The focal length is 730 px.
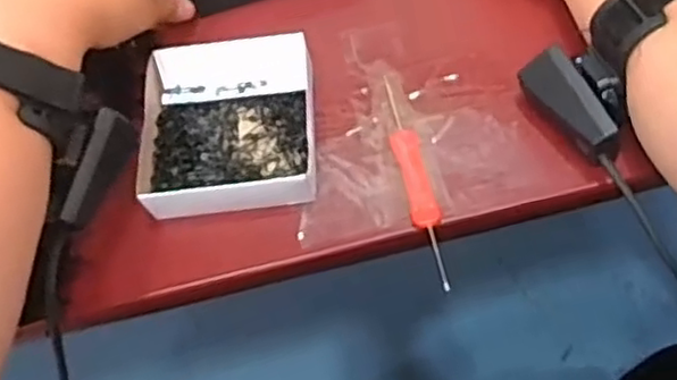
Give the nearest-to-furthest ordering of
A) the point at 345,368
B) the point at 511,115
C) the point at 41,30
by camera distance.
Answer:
1. the point at 41,30
2. the point at 511,115
3. the point at 345,368

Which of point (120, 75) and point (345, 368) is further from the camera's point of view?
point (345, 368)

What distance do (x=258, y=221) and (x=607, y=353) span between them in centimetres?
80.7

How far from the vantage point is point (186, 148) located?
45.3 cm

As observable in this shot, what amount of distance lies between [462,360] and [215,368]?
0.369 meters

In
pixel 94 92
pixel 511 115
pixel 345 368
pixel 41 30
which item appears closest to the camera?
pixel 41 30

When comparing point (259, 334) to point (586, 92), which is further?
point (259, 334)

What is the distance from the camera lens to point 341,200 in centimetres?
42.7

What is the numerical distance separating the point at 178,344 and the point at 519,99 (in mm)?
802

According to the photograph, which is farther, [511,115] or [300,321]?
[300,321]

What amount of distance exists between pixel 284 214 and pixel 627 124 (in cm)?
20.2

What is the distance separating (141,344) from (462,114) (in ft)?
2.596

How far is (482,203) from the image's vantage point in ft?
1.369

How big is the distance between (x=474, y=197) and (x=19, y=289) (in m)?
0.237

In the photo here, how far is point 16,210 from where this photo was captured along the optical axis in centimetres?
34.8

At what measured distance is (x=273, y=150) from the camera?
0.448m

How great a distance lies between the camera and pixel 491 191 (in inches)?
16.48

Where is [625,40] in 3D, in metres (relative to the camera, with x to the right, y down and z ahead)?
(0.151, -0.079, 0.372)

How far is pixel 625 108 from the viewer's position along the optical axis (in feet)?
1.276

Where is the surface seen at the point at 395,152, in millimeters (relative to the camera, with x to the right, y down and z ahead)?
(34, -22, 431)

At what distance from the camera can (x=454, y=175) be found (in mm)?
423

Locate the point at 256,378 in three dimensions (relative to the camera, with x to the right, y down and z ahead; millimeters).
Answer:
(-121, 281, 1112)

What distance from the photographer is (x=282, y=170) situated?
44.0 centimetres
